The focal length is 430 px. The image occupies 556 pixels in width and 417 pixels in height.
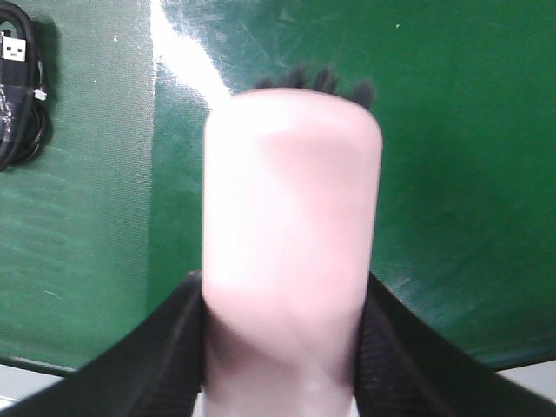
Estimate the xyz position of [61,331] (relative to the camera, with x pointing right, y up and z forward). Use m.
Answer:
(-0.154, -0.098, 0.311)

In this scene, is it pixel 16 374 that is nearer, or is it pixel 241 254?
pixel 241 254

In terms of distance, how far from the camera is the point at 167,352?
0.078 metres

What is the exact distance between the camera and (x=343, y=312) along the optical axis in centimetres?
10.1

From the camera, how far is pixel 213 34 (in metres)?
0.258

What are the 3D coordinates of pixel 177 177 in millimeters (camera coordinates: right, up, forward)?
(-64, 11, 276)

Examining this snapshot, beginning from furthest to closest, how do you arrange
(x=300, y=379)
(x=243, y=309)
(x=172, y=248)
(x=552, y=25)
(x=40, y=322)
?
(x=40, y=322) > (x=172, y=248) > (x=552, y=25) > (x=243, y=309) > (x=300, y=379)

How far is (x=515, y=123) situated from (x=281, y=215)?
20.1 cm

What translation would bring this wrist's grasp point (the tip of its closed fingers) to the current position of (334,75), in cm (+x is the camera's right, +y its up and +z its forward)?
(3.3, 10.0, 13.1)

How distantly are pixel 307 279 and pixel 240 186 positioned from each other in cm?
2.6

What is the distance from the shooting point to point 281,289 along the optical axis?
98mm

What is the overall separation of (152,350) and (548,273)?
0.254 m

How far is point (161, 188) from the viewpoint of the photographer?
0.279 metres

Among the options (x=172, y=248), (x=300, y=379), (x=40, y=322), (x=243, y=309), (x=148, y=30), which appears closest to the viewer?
(x=300, y=379)

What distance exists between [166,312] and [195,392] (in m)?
0.019

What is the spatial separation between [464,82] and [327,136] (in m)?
0.182

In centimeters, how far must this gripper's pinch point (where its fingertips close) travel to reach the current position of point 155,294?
19.5

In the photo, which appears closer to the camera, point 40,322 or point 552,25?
point 552,25

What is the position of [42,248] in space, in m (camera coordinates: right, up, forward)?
(-0.162, -0.037, 0.301)

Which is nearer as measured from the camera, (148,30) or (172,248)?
(148,30)

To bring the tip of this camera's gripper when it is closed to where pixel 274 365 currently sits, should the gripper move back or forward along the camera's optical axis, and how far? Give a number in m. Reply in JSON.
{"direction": "back", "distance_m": 0.025}

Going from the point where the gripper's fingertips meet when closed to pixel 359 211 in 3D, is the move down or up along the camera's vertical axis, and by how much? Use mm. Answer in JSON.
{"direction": "up", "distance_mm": 26}

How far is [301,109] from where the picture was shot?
0.306 feet

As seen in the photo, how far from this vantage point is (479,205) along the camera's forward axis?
9.93 inches

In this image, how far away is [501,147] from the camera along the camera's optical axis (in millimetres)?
244

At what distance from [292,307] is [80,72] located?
9.56 inches

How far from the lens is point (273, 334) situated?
0.320ft
